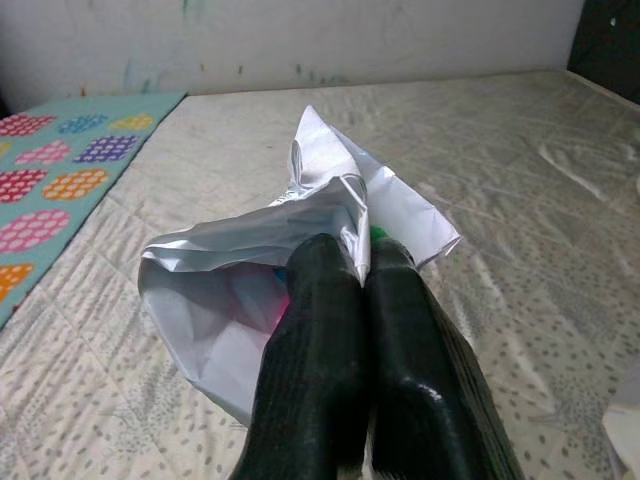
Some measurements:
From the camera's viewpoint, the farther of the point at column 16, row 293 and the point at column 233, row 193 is the point at column 233, row 193.
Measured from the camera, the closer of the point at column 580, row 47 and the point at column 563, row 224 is the point at column 563, row 224.
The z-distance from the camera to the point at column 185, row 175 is 82.9 cm.
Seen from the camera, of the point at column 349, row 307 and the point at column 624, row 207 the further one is the point at column 624, row 207.
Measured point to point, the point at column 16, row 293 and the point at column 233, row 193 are 36.3 cm apart.
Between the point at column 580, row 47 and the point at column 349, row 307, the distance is 139.4 cm.
